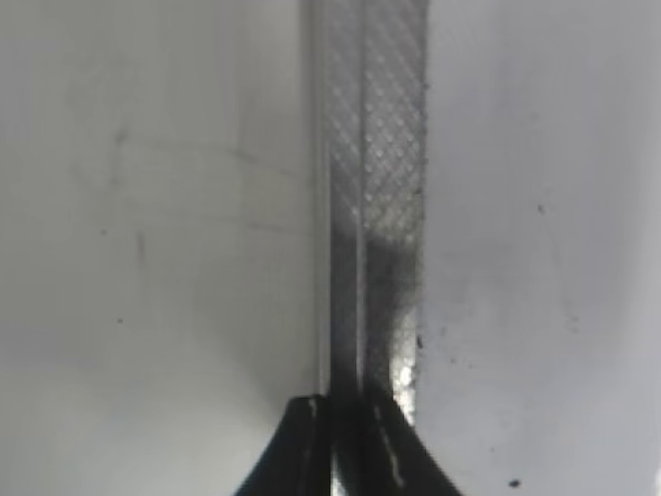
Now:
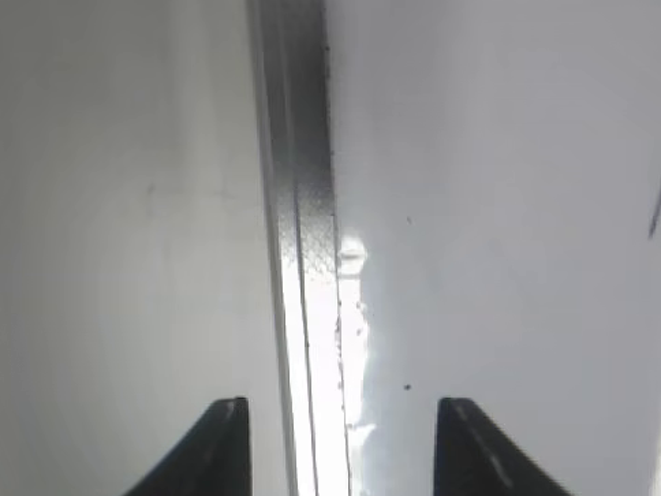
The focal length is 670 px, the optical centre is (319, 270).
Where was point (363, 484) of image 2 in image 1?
out of view
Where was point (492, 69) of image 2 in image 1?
out of view
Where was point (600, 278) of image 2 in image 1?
out of view
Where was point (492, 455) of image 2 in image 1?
on the gripper
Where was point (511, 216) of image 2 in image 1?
out of view
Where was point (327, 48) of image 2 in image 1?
out of view
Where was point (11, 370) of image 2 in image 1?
out of view
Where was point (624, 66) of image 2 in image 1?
out of view
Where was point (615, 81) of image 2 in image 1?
out of view
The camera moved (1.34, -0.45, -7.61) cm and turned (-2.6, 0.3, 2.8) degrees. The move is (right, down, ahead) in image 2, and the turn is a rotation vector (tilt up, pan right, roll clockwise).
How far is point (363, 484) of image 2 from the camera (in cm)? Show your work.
In image 1: out of view, so can't triangulate
Depth ≈ 21.6 cm
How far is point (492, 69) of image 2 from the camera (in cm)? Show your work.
In image 1: out of view, so can't triangulate
Depth ≈ 18.1 cm
